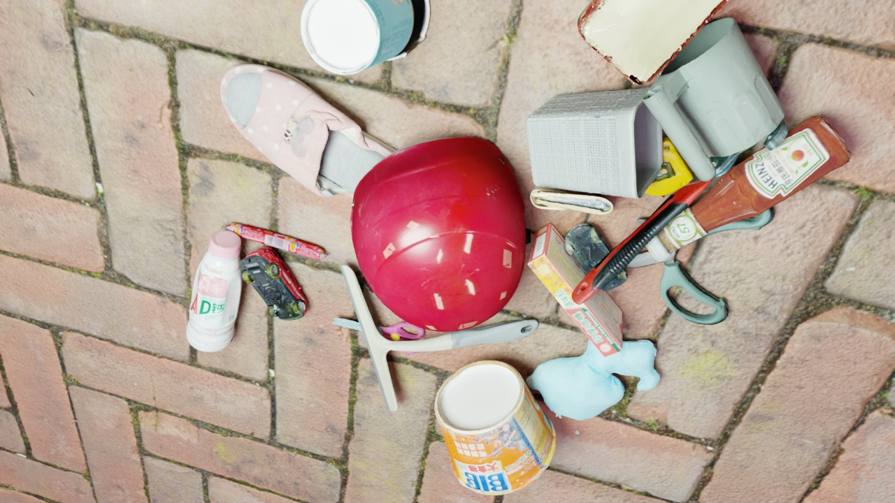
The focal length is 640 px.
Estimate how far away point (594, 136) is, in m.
0.606
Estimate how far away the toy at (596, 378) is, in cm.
84.4
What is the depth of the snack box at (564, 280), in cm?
76.2
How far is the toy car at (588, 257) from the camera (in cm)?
75.8
